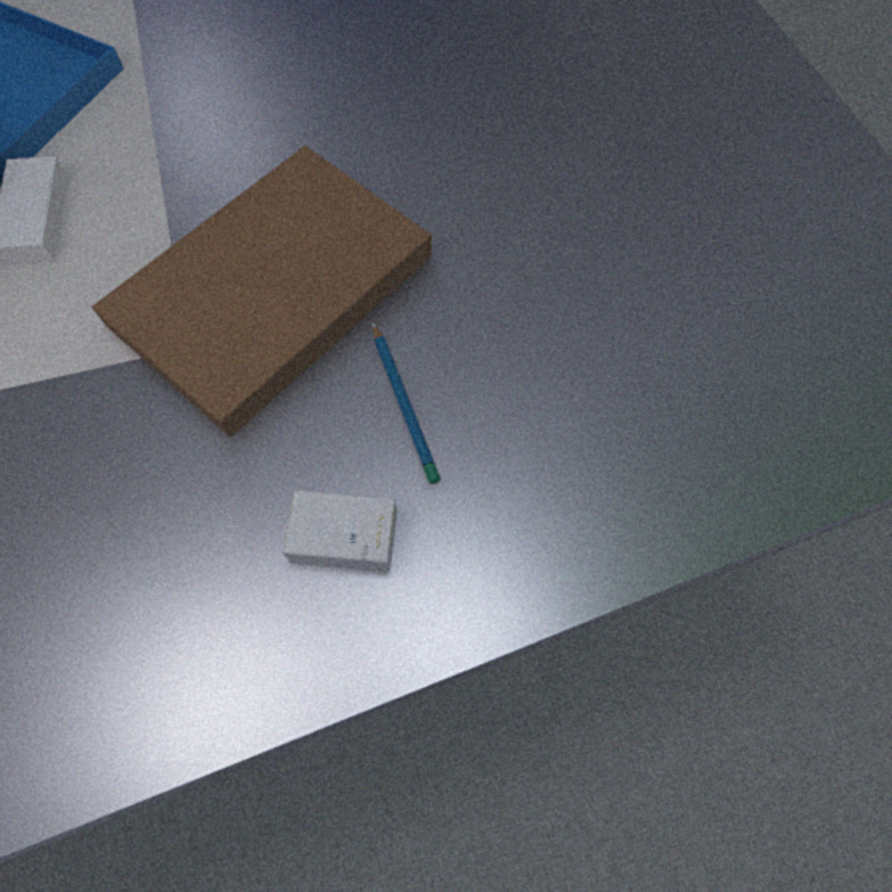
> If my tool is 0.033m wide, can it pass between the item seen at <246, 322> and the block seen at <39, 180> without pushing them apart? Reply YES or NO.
YES.
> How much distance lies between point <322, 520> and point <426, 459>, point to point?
0.068m.
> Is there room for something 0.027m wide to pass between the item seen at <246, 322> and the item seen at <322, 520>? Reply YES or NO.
YES.
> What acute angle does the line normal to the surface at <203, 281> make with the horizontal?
90°.
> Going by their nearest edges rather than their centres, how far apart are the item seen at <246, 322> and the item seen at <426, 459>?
0.008m.
